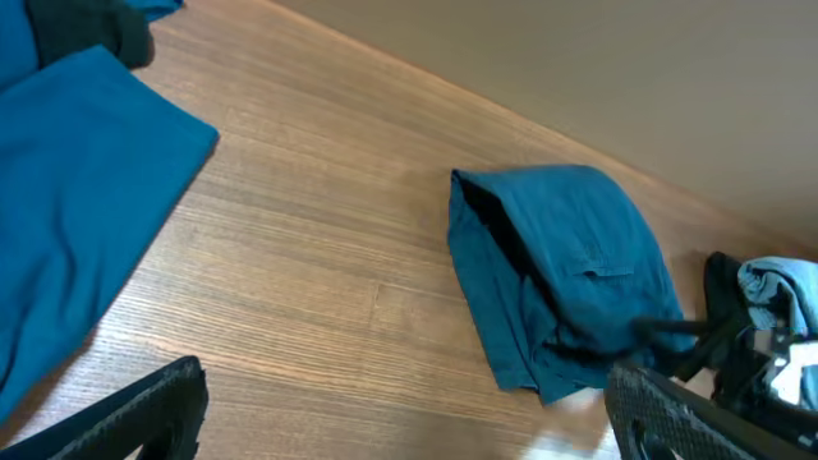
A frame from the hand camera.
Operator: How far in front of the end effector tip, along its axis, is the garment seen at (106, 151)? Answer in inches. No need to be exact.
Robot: 10
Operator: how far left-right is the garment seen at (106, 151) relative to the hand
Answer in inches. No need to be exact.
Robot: 9 left
